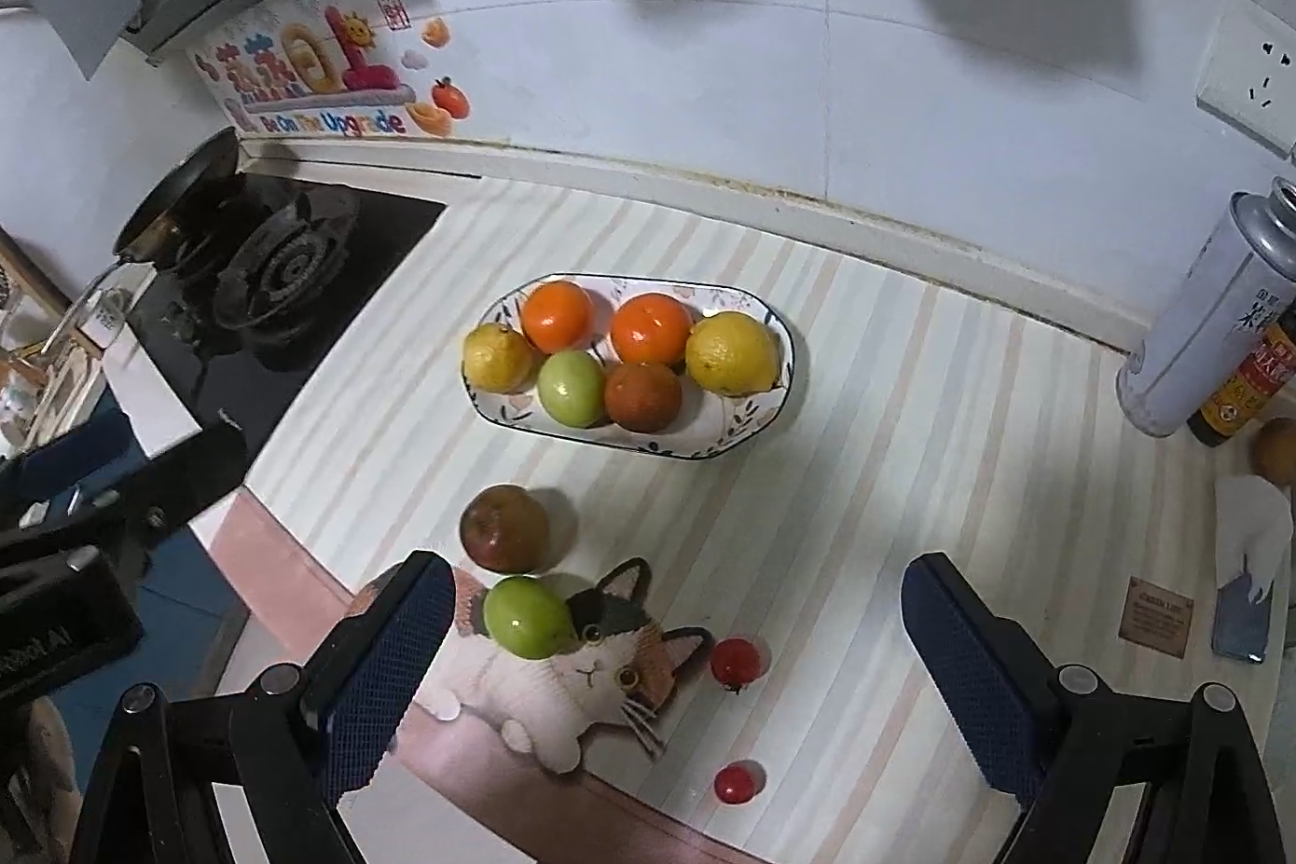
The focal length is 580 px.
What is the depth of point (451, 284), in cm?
57.3
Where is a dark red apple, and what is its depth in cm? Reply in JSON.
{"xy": [505, 528], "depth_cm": 36.6}
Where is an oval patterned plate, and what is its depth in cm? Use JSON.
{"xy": [774, 407], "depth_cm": 41.1}
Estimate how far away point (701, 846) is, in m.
0.29
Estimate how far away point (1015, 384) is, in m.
0.42
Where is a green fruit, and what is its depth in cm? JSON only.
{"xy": [527, 617], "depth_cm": 33.9}
